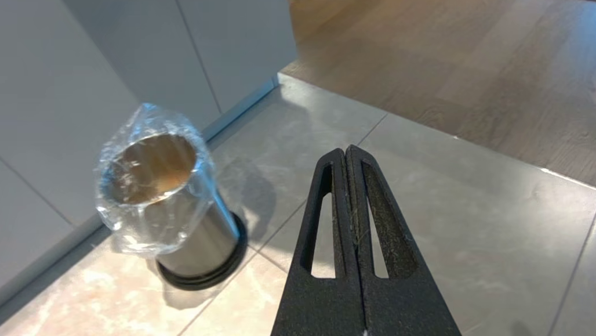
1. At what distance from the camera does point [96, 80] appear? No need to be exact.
81 cm
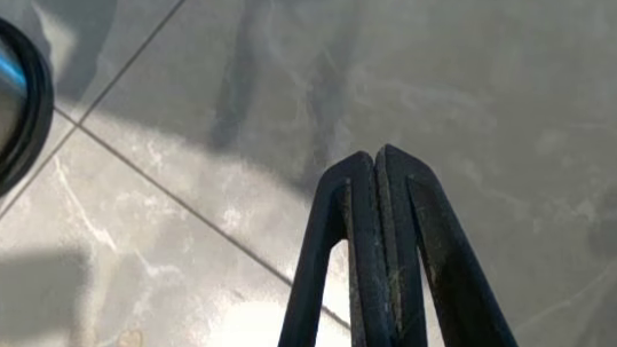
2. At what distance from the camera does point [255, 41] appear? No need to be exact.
76 cm
